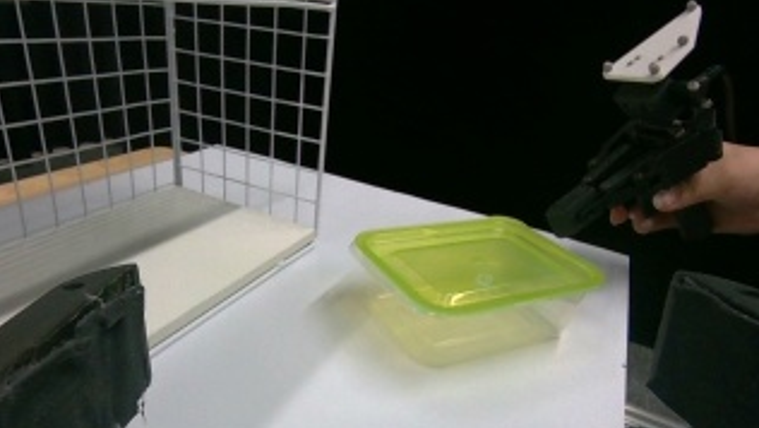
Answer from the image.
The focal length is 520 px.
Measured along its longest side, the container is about 16 centimetres.
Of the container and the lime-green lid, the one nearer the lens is the container.
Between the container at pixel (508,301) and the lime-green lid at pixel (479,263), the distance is 7 centimetres.
